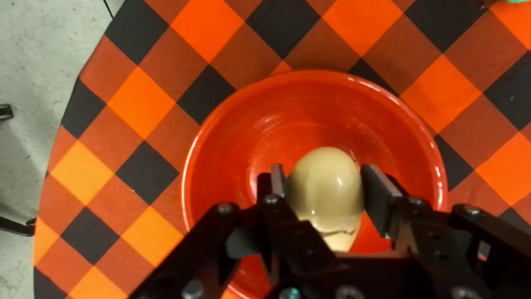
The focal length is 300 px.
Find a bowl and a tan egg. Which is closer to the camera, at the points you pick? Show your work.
Bowl: pixel (224, 141), depth ~ 21.2 cm
Tan egg: pixel (325, 187), depth ~ 15.1 cm
Comparison: 15.1 < 21.2
Closer: tan egg
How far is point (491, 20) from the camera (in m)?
0.21
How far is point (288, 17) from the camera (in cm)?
22.0
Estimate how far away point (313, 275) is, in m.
0.08
